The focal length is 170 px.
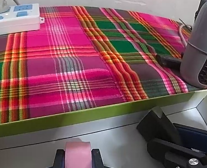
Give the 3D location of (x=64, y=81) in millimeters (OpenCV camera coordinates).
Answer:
(-42, -4, 180)

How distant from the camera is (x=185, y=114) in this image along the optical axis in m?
0.184

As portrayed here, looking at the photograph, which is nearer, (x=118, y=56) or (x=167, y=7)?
(x=118, y=56)

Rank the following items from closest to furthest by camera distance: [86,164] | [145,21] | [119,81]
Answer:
[86,164]
[119,81]
[145,21]

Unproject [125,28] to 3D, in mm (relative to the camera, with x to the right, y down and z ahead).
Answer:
(45, -110, 323)

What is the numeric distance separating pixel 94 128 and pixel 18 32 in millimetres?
205

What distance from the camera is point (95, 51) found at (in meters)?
0.238

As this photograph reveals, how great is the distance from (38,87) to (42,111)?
0.032 metres

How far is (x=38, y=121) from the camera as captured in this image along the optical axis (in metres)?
0.102

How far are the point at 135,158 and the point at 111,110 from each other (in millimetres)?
49

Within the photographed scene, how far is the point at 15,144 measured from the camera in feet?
0.363

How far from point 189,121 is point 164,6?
0.451 metres

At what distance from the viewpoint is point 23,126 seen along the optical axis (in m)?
0.101

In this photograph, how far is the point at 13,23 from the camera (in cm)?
22.9

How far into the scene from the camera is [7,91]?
15.3cm

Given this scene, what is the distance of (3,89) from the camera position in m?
0.154

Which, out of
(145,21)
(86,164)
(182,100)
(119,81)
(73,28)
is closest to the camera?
(86,164)

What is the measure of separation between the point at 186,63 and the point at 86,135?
168 millimetres

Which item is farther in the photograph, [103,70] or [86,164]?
[103,70]

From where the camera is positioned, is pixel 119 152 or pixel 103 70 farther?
pixel 103 70

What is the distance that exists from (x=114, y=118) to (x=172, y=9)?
1.739ft

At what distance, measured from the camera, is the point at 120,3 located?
45.4cm

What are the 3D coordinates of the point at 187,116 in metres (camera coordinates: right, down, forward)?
(0.102, 0.034, 0.183)
